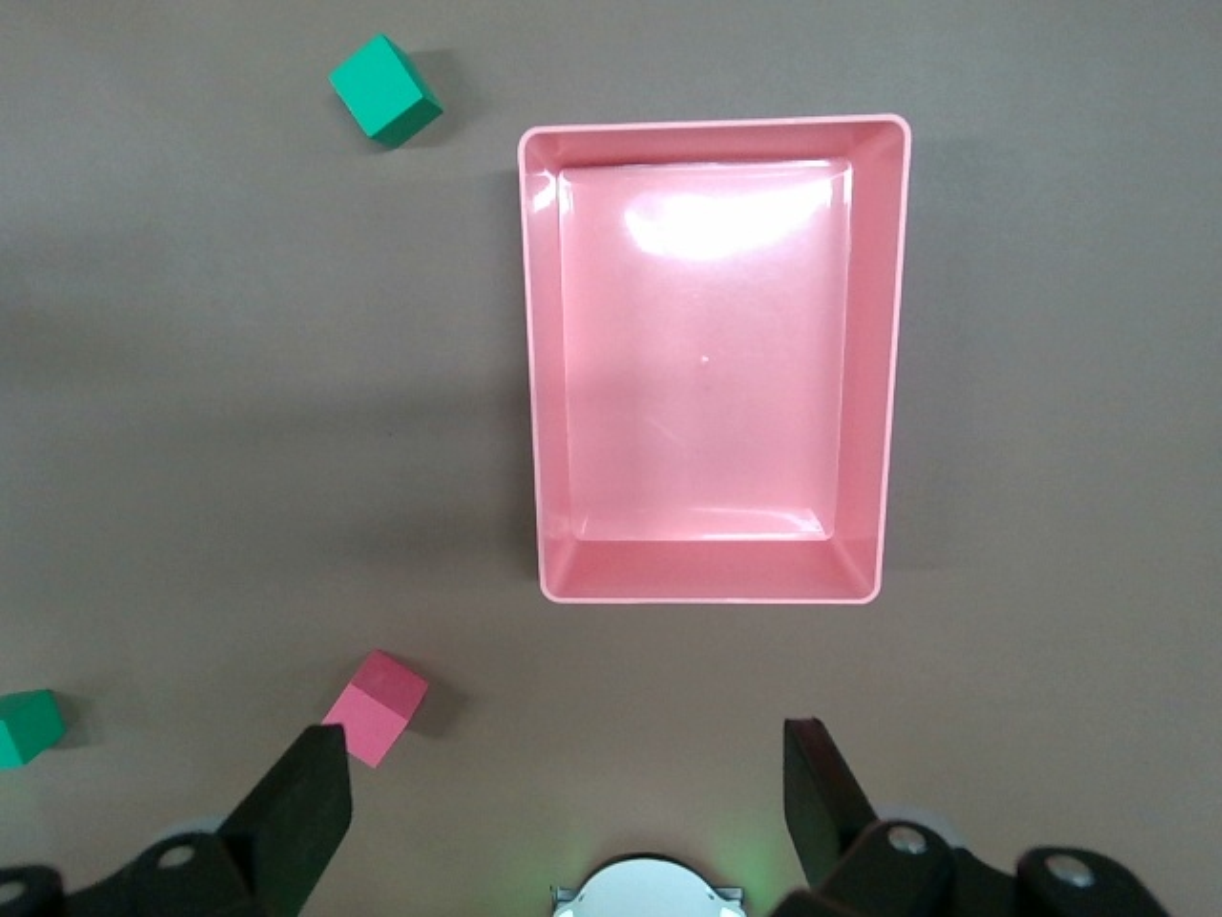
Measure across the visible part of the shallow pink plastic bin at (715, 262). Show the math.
True size ≈ 32.4 cm
Edge pixels: (715, 123), (715, 600)
Size in pixels = 600 − 123 = 477 px
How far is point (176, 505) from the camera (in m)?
0.649
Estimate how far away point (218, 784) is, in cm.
72.6
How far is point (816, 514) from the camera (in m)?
0.611
